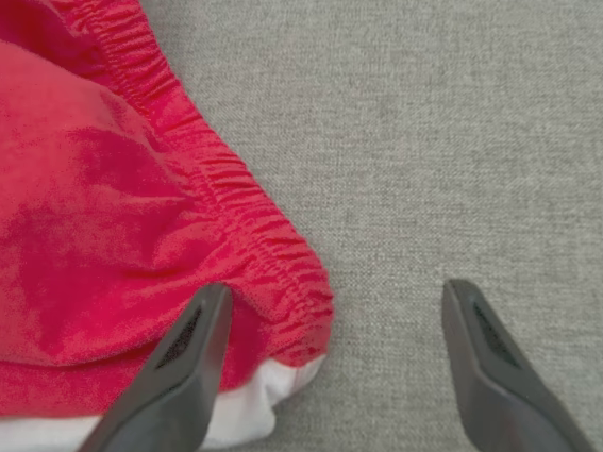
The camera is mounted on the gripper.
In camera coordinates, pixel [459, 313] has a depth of 9.6 centimeters.
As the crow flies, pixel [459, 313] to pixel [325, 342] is 3.4 centimeters.
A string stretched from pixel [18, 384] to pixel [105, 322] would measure 2.7 centimeters.
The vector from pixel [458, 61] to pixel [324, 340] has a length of 9.3 centimeters.
